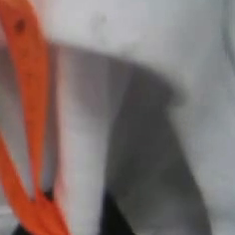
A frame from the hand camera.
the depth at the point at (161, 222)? 12.6 cm.
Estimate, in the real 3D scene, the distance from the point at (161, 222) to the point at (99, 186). 3.6 cm.
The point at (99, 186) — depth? 9.7 cm.
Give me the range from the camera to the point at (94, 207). 9.6 cm.
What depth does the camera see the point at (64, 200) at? 9.5 cm.
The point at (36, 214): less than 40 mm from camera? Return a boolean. False
